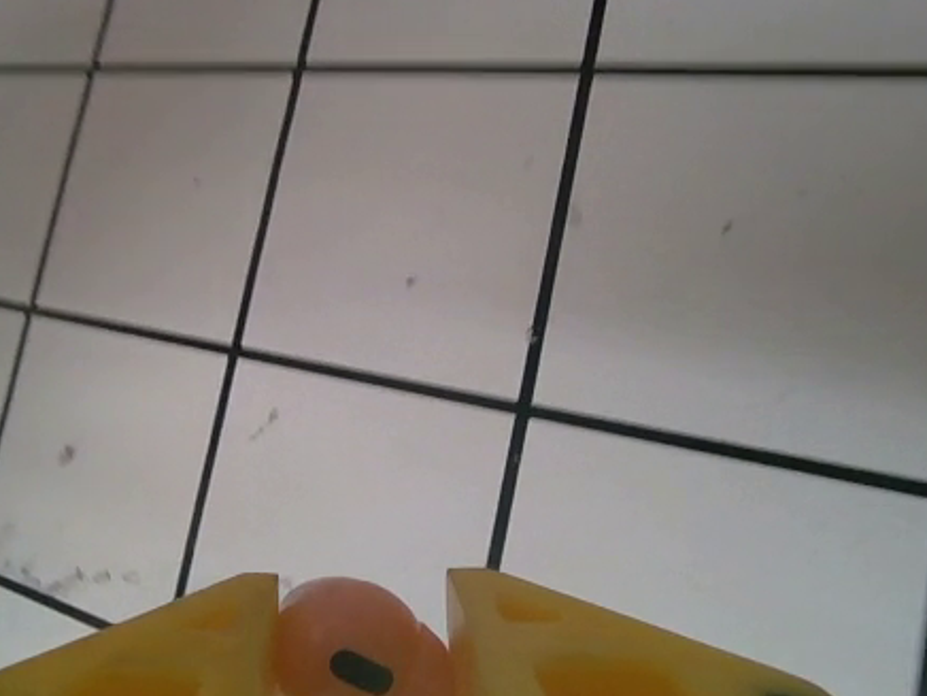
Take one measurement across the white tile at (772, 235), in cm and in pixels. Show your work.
True span ~ 9.4 cm
Edges: (738, 441), (798, 85)
Span in pixels = sqrt((798 - 738)**2 + (441 - 85)**2) = 361 px
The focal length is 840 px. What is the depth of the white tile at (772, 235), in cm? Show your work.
Depth = focal length * true span / span in pixels = 840 * 9.4 / 361 = 21.9 cm
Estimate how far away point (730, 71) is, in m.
0.23
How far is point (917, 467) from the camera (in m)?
0.19
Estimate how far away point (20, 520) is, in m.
0.31
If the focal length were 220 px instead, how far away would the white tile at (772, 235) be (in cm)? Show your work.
Depth = focal length * true span / span in pixels = 220 * 9.4 / 361 = 5.7 cm
